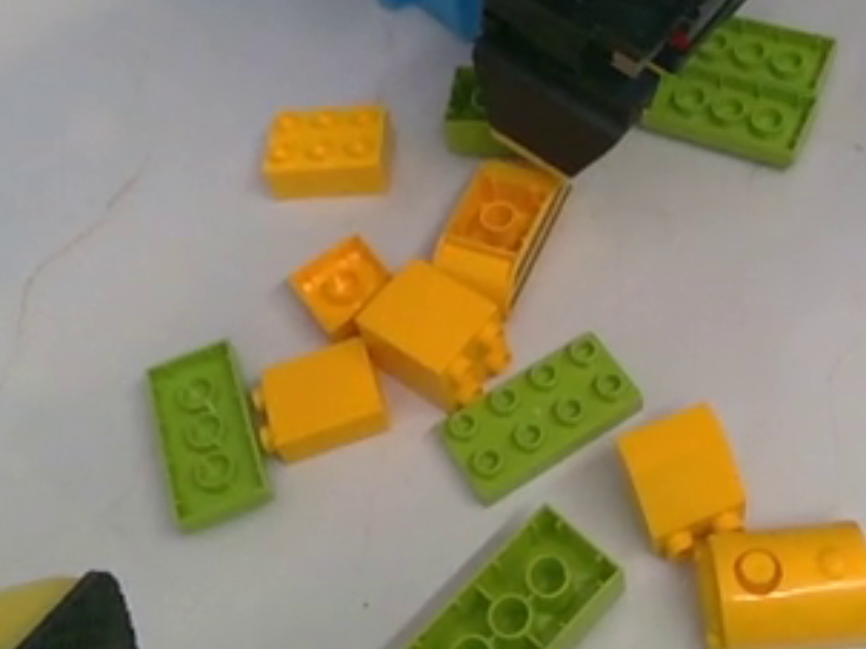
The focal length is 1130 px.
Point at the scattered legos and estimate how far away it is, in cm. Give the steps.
Pixel: (433, 330)
Edge pixels: (375, 293), (496, 374)
Span in the image = √((496 - 375)² + (374 - 293)²) = 146 px
True span ≈ 5.0 cm
Distance from the camera = focal length × true span / span in the image = 1130 × 5.0 / 146 = 38.7 cm
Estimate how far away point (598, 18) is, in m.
0.348
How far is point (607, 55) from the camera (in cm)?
36.3
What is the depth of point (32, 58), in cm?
52.8
